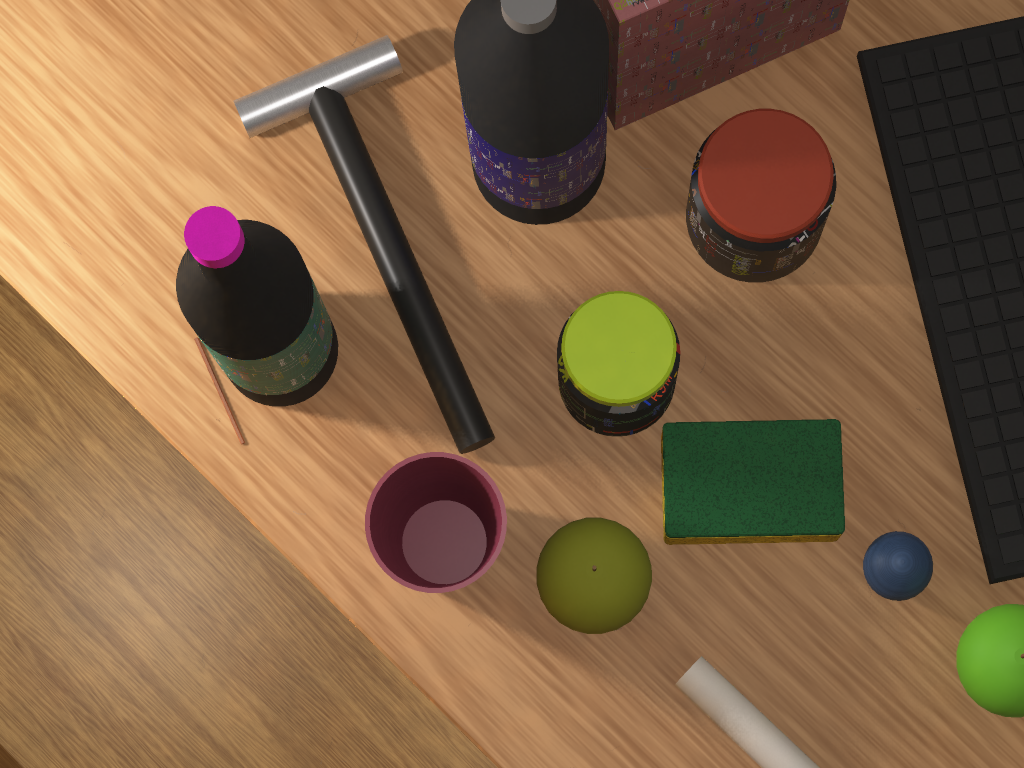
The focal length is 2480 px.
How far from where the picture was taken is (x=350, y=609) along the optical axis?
5.184ft

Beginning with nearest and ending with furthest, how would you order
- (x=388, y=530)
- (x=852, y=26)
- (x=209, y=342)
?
(x=209, y=342), (x=388, y=530), (x=852, y=26)

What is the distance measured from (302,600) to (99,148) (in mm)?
750

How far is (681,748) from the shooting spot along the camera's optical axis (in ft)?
5.11

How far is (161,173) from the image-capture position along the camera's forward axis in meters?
1.64

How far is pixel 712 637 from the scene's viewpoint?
1.57 meters

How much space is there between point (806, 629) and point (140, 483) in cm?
92.6

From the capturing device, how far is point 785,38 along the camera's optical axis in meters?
1.61

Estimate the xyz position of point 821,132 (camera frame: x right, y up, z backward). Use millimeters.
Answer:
(204, 165, -1631)

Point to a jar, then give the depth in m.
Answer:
(617, 363), 1.495 m

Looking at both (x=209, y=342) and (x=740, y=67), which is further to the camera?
(x=740, y=67)

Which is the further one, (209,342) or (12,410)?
(12,410)

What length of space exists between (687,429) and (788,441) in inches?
2.50

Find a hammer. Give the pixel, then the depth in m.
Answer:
(375,215), 1.603 m

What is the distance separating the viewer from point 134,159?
1641mm

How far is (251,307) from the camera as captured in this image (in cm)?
139.5

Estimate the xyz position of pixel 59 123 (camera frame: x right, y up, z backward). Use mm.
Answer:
(-300, 173, -1647)

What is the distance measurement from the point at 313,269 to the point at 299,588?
73.0cm

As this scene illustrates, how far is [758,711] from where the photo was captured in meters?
1.54
